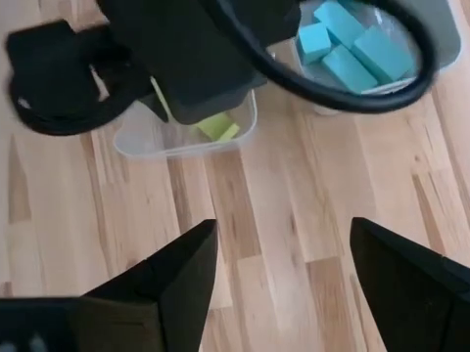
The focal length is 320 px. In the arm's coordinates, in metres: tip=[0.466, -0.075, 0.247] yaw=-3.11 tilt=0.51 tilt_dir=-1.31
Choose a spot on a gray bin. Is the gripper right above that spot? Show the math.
Gray bin: pixel (443, 39)
Going straight down, the gripper lands at: (296, 224)
Error right in the image ≈ 0.140 m
Error up in the image ≈ 0.172 m
Image right, in the arm's axes = (cos(yaw), sin(yaw)) = (cos(-3.11), sin(-3.11)) = (-1.000, -0.032)
Image up, in the arm's axes = (-sin(yaw), cos(yaw)) = (0.032, -1.000)
Move = error right · image right + error up · image up = 0.140 · (-1.000, -0.032) + 0.172 · (0.032, -1.000) = (-0.134, -0.176) m
New position = tip + move = (0.466, -0.075) + (-0.134, -0.176) = (0.332, -0.251) m
Distance to move = √((-0.134)² + (-0.176)²) = 0.221 m
Lined up (within 0.02 m)? 0.221 ≥ 0.02, so no
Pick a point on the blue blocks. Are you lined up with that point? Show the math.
Blue blocks: pixel (354, 44)
Going straight down, the gripper lands at: (296, 224)
Error right in the image ≈ 0.065 m
Error up in the image ≈ 0.188 m
Image right, in the arm's axes = (cos(yaw), sin(yaw)) = (cos(-3.11), sin(-3.11)) = (-1.000, -0.032)
Image up, in the arm's axes = (-sin(yaw), cos(yaw)) = (0.032, -1.000)
Move = error right · image right + error up · image up = 0.065 · (-1.000, -0.032) + 0.188 · (0.032, -1.000) = (-0.059, -0.190) m
New position = tip + move = (0.466, -0.075) + (-0.059, -0.190) = (0.407, -0.265) m
Distance to move = √((-0.059)² + (-0.190)²) = 0.199 m
Lined up (within 0.02 m)? 0.199 ≥ 0.02, so no
